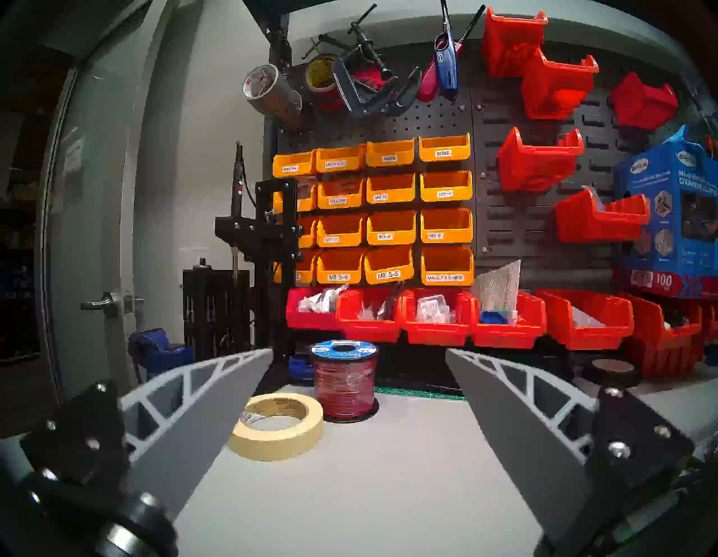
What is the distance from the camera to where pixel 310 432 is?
0.283 meters

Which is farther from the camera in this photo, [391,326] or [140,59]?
[140,59]

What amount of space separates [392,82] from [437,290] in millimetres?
362

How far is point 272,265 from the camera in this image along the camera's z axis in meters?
0.546

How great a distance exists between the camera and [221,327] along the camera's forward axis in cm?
50.2

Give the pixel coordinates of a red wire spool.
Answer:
(345, 379)

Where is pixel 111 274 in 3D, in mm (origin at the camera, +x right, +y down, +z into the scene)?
(-820, -16, 786)

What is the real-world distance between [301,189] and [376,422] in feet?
1.511

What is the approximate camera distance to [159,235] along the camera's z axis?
0.903 meters

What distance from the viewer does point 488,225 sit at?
534mm

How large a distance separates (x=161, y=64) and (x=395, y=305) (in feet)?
4.488

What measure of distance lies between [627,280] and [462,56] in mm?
571

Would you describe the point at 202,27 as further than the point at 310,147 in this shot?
Yes

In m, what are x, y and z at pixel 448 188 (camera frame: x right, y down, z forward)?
(0.161, -0.162, 0.476)

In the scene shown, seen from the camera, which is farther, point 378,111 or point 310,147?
point 310,147

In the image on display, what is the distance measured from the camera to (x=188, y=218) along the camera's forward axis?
0.871 metres

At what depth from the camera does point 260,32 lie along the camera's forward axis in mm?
785

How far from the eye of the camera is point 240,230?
0.415m
